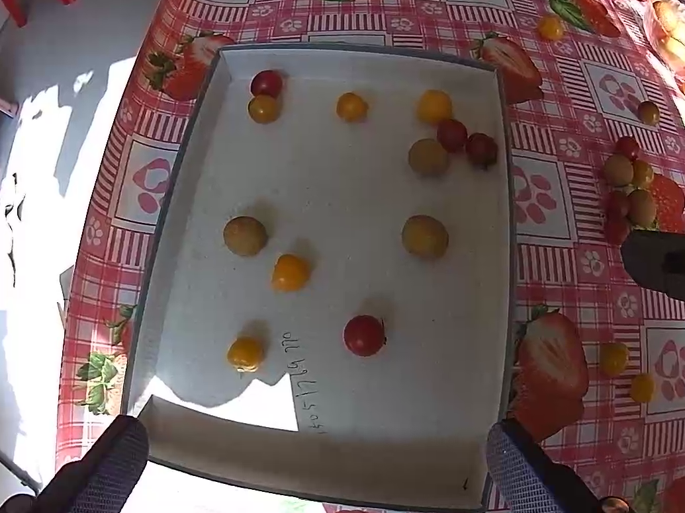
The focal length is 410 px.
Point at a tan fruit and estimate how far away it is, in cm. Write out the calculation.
Position in the image: (427, 156)
Opposite edges: (413, 143), (443, 173)
Apparent size = √((443 − 413)² + (173 − 143)²) = 42 px
True size ≈ 2.6 cm
Distance from the camera = focal length × true size ÷ apparent size = 410 × 2.6 ÷ 42 = 25.4 cm
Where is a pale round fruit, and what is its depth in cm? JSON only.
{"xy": [427, 240], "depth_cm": 22.1}
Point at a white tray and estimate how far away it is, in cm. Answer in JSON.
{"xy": [390, 428], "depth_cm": 22.3}
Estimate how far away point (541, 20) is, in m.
0.26
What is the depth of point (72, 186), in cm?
94.8
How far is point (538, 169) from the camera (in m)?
0.25
